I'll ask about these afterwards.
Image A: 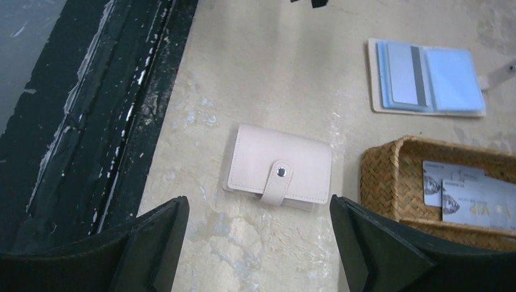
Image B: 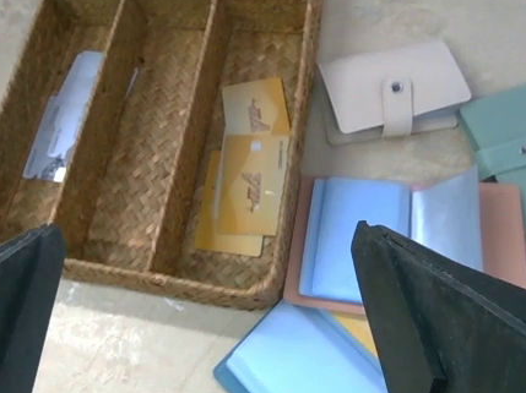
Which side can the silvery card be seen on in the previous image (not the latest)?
Right
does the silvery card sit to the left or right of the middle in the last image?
Left
